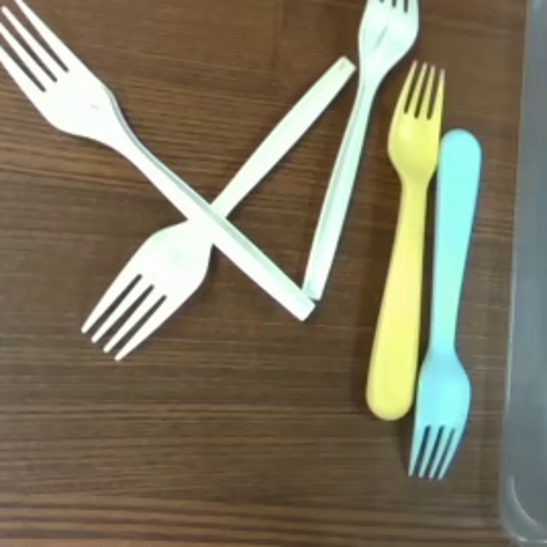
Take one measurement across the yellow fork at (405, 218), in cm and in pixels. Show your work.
Physical size: about 16.3 cm
Endpoints: (386, 419), (421, 66)
Size in the image = sqrt((421 - 386)^2 + (419 - 66)^2) = 355 px
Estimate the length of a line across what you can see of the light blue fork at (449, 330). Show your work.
Physical size: about 15.7 cm
Endpoints: (435, 478), (468, 133)
Size in the image = sqrt((468 - 435)^2 + (478 - 133)^2) = 347 px
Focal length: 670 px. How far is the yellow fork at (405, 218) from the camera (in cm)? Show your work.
Depth = focal length * physical size / size in the image = 670 * 16.3 / 355 = 30.8 cm
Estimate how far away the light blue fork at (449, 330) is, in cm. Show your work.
Depth = focal length * physical size / size in the image = 670 * 15.7 / 347 = 30.3 cm
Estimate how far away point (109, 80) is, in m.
0.28
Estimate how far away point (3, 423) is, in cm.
24.3
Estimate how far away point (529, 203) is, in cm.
32.1
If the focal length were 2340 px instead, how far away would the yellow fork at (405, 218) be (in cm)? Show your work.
Depth = focal length * physical size / size in the image = 2340 * 16.3 / 355 = 107.4 cm
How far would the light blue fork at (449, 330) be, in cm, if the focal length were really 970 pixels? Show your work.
Depth = focal length * physical size / size in the image = 970 * 15.7 / 347 = 43.9 cm
